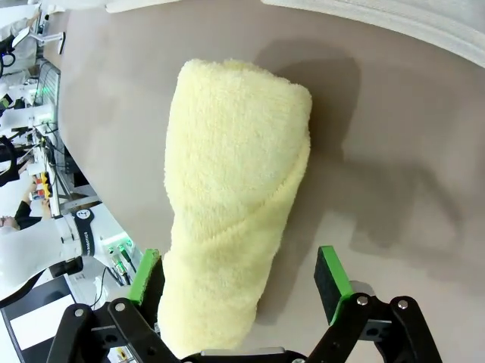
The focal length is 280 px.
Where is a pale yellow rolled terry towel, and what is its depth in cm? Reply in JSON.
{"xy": [231, 212], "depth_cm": 13.7}
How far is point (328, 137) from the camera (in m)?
0.159
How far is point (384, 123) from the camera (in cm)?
13.5
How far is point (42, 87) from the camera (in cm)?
168.1
